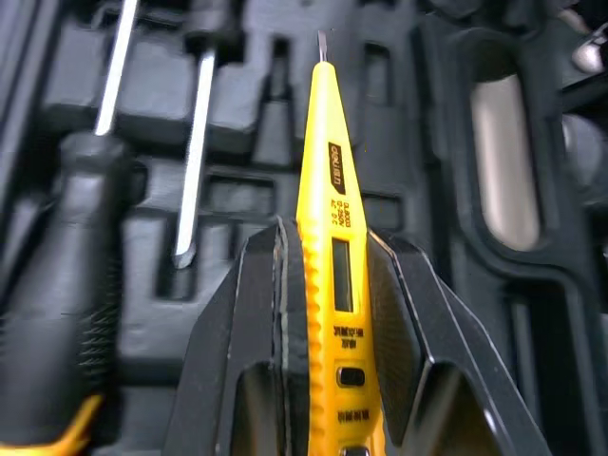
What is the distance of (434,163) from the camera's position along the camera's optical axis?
139 mm

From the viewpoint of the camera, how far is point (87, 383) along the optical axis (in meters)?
0.093

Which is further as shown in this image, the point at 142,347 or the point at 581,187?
the point at 581,187

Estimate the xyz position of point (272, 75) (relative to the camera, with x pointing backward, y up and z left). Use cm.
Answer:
(-13.9, 5.7, 1.2)

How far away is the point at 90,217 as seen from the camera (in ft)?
0.345

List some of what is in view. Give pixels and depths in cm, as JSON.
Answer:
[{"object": "yellow tester screwdriver", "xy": [323, 142], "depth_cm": 10.2}]

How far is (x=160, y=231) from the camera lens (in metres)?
0.108

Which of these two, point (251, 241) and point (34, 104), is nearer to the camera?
point (251, 241)

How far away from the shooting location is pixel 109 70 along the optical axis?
121 millimetres

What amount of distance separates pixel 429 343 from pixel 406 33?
5.56 inches

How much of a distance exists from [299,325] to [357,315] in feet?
0.076

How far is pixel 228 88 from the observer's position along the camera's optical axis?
0.130m

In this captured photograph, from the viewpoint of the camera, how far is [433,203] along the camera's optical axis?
13.8 cm

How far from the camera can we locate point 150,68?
0.125 metres

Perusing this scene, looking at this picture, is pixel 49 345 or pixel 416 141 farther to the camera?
pixel 416 141

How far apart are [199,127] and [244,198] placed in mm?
27

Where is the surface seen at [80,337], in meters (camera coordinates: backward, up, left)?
(-0.096, -0.029, 0.058)

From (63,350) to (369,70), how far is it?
0.454 feet
